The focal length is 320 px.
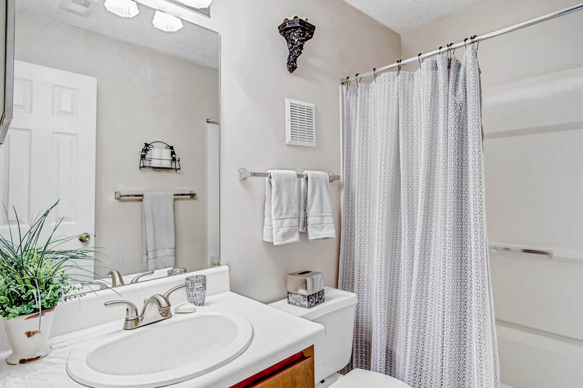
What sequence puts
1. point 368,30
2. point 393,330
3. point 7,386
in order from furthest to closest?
point 368,30 → point 393,330 → point 7,386

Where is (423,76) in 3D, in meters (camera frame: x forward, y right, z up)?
(1.53, 0.63, 0.56)

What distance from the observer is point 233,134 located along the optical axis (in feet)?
4.67

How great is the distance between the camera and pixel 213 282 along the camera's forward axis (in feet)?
4.31

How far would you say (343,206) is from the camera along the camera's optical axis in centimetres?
190

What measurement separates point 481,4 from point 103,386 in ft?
8.62

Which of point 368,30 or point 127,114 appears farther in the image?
point 368,30

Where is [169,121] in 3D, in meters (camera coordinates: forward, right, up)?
(1.23, -0.47, 0.28)

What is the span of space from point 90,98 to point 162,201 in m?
0.41

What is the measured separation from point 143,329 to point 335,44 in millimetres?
1744

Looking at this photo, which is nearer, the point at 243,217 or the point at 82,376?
the point at 82,376

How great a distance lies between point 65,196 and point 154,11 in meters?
0.75

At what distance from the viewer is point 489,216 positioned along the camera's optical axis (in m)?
1.93

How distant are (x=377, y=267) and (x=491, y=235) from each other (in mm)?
799

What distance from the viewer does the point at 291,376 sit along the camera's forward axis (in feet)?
3.04

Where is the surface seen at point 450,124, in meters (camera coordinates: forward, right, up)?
(1.43, 0.70, 0.31)

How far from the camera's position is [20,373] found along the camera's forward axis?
0.75m

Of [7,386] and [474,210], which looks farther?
[474,210]

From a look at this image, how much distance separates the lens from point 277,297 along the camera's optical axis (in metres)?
1.58

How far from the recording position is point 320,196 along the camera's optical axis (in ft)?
5.47

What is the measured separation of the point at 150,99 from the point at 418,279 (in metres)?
1.40

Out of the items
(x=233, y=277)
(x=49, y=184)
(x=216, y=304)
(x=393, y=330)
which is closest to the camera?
(x=49, y=184)

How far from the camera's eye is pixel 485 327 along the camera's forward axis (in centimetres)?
133
